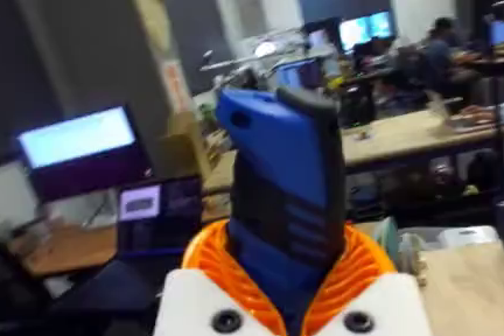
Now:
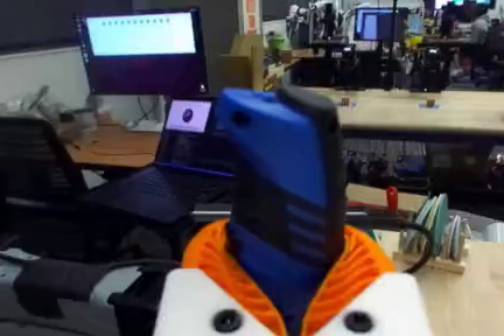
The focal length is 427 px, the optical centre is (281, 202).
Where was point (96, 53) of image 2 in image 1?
[36, 164]
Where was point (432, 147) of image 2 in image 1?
[378, 174]
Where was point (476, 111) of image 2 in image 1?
[406, 132]
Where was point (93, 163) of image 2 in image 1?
[55, 271]
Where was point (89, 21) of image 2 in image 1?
[24, 136]
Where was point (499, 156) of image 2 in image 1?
[440, 167]
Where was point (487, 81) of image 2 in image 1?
[411, 102]
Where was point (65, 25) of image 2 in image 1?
[2, 144]
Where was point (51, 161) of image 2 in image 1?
[11, 279]
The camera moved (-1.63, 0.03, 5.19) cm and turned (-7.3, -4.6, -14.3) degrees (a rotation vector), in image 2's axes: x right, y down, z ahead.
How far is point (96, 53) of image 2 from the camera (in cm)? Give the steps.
Match in image 1: (36, 164)
Lens distortion: small
With the camera's turn undone = (36, 164) rotated by (7.3, 4.6, 14.3) degrees = (96, 56)
Parallax in y = 56 - 53 = 3 px, too small to triangulate
Estimated depth ≈ 200.8 cm
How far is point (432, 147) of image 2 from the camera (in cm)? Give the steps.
Match in image 1: (378, 174)
Lens distortion: small
With the camera's turn undone = (378, 174) rotated by (7.3, 4.6, 14.3) degrees = (427, 148)
Parallax in x = 427 - 432 = -5 px, too small to triangulate
Estimated depth ≈ 280.4 cm
